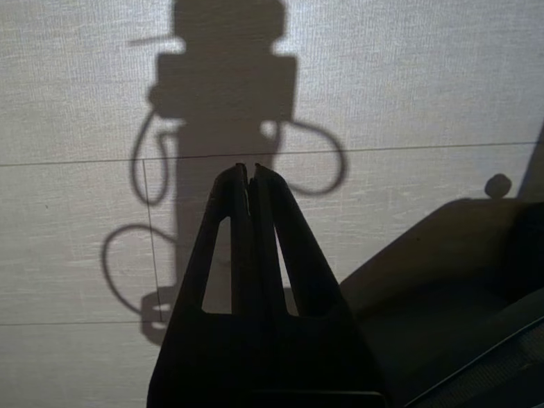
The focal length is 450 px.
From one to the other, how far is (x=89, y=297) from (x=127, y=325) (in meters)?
0.06

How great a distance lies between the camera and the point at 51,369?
1.728ft

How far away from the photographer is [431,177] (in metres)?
0.48

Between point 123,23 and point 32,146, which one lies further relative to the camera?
point 32,146

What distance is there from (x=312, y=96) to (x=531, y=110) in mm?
212

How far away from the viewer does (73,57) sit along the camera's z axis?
391 millimetres

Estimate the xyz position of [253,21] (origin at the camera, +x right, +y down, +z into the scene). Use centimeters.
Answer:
(-1.8, -16.3, 40.1)

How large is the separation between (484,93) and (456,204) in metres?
0.11

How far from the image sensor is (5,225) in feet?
1.47

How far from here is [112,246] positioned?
470mm

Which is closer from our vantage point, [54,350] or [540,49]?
[540,49]

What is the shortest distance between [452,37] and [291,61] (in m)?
0.15

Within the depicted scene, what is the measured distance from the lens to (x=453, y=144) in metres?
0.47

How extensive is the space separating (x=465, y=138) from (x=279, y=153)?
182mm

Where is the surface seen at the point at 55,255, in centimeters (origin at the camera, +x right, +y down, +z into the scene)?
(-23.7, 5.7, 46.6)

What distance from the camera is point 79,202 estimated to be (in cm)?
44.6

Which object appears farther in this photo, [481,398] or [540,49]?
[540,49]

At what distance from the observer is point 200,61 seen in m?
0.41

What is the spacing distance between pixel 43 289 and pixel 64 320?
0.157 feet

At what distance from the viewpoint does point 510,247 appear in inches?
20.11

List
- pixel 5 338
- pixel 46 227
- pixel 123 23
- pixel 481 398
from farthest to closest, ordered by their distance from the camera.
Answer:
pixel 5 338, pixel 46 227, pixel 123 23, pixel 481 398

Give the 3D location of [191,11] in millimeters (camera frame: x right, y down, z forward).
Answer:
(-72, -171, 391)

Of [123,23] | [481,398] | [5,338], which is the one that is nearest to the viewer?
[481,398]
